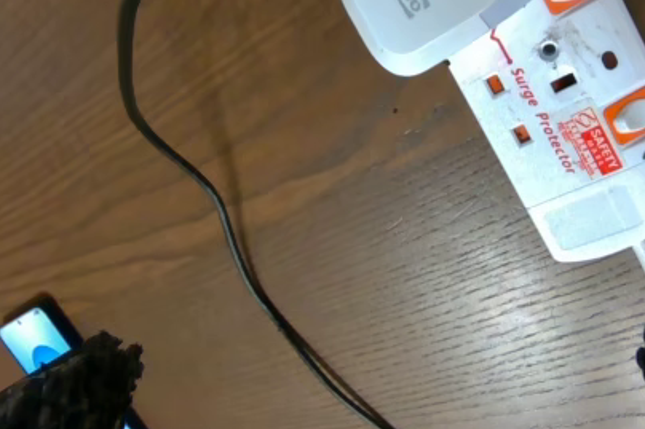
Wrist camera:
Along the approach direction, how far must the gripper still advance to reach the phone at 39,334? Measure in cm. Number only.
22.7
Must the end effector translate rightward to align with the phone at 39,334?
no
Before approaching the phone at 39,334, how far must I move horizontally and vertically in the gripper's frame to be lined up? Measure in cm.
24.7 to the left and 19.9 down
